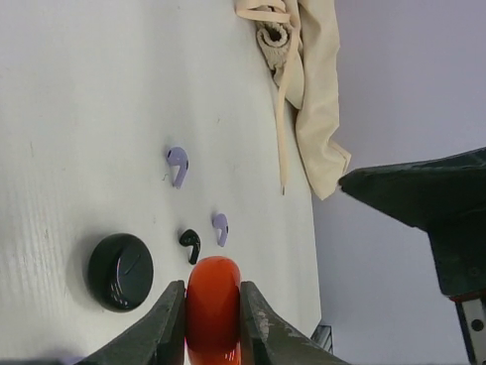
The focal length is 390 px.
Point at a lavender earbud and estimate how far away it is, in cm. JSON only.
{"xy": [176, 158], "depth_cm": 31.0}
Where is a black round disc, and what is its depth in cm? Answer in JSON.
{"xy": [120, 263], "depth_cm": 22.8}
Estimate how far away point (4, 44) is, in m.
0.19
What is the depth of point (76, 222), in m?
0.22
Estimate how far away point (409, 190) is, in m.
0.18
